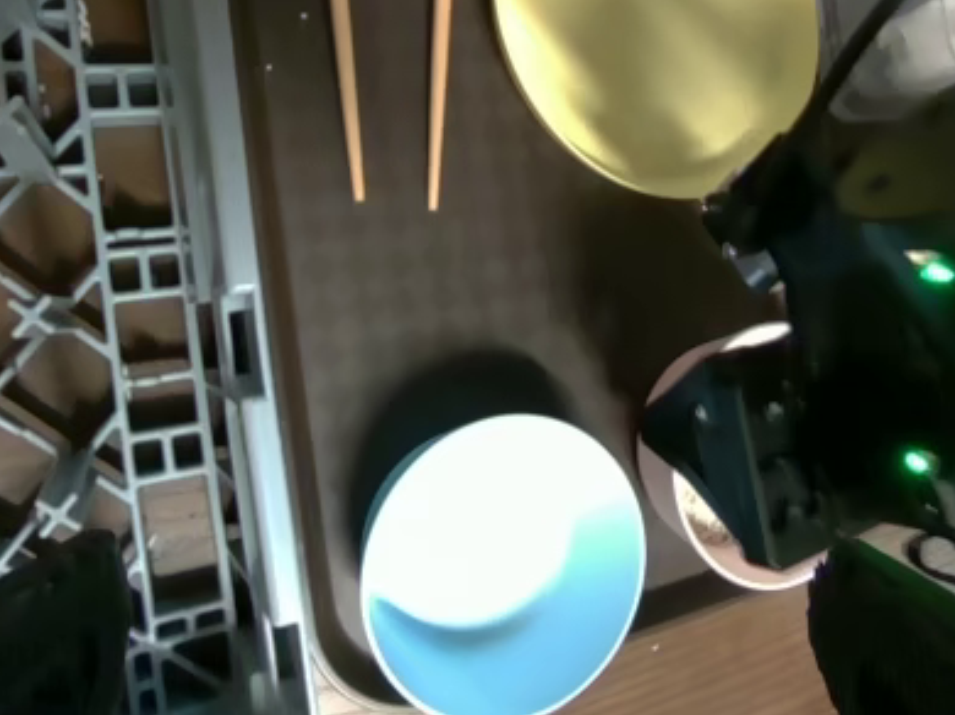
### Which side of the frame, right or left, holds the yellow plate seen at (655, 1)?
Right.

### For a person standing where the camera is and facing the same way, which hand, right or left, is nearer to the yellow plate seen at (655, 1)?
Right.

